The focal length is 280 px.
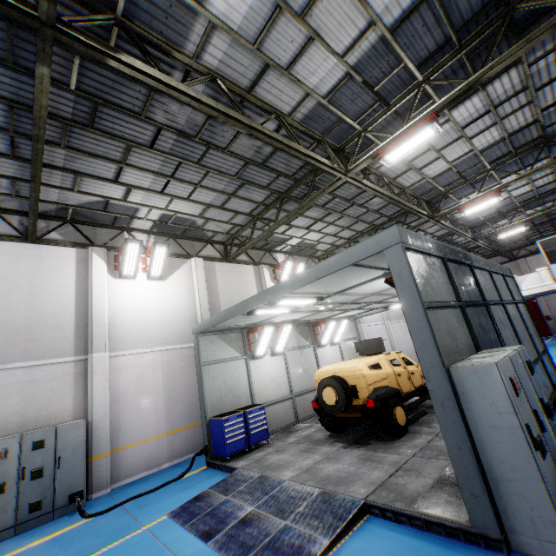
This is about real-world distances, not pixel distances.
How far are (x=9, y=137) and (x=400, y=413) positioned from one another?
12.3 m

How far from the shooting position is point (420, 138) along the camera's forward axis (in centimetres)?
748

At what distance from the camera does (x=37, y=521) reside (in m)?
6.96

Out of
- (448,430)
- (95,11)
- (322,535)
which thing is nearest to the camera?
(448,430)

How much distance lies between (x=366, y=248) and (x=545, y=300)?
110 ft

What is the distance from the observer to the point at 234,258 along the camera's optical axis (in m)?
14.0

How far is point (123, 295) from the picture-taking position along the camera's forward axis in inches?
417

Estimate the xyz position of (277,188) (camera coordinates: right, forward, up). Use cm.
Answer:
(-2, 1098, 355)

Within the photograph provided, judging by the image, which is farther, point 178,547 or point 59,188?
point 59,188

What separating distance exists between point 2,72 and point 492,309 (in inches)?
480

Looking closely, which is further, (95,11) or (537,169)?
(537,169)

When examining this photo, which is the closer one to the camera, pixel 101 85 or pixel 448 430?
pixel 448 430

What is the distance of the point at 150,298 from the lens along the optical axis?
11219 mm

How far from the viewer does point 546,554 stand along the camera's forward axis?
3232mm

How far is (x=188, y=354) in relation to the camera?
1144cm

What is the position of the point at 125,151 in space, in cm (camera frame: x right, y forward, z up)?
(-434, 792, 360)

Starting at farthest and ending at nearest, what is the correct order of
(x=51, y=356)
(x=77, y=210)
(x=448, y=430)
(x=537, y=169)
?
(x=537, y=169)
(x=77, y=210)
(x=51, y=356)
(x=448, y=430)

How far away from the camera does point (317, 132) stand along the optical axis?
28.2 ft

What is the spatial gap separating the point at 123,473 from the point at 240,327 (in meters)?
5.83

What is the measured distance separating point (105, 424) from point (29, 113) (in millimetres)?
8739

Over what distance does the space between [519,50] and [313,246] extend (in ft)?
40.5

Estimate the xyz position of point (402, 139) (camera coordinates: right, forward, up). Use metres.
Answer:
(3.38, 7.55, 3.76)

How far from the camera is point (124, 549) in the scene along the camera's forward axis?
5.16 m
